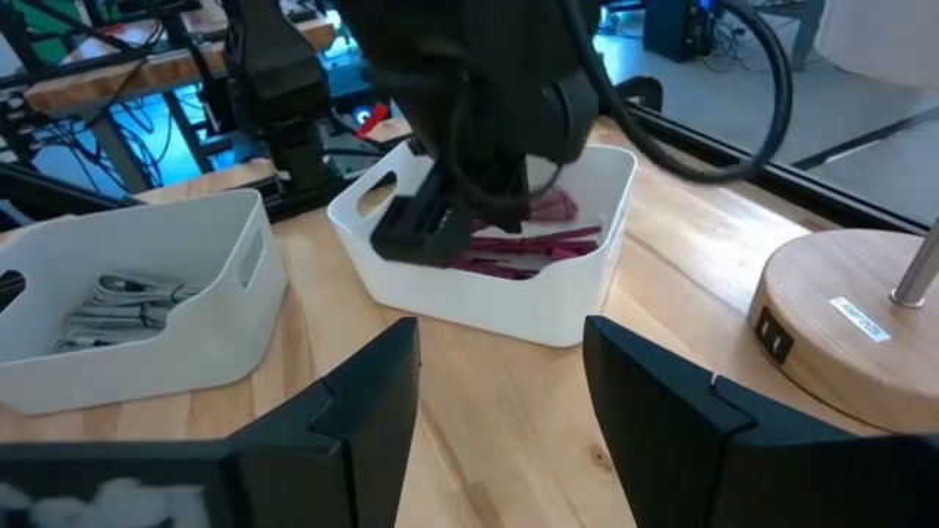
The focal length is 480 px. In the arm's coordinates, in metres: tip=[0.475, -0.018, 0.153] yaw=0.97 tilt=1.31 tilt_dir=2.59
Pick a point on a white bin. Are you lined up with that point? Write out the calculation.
White bin: at (197, 241)
Spot straight below the gripper: below the image
Gap right in the image ≈ -0.254 m
Gap up in the image ≈ 0.249 m
Image right, in the arm's axes = (cos(yaw), sin(yaw)) = (cos(0.97), sin(0.97)) = (0.565, 0.825)
Image up, in the arm's axes = (-sin(yaw), cos(yaw)) = (-0.825, 0.565)
Move = gap right · image right + gap up · image up = -0.254 · (0.565, 0.825) + 0.249 · (-0.825, 0.565) = (-0.349, -0.069) m
Goal = tip + move = (0.475, -0.018) + (-0.349, -0.069) = (0.126, -0.087) m
Length of the move = √((-0.349)² + (-0.069)²) = 0.356 m
Lined up (within 0.02 m)? 0.356 ≥ 0.02, so no
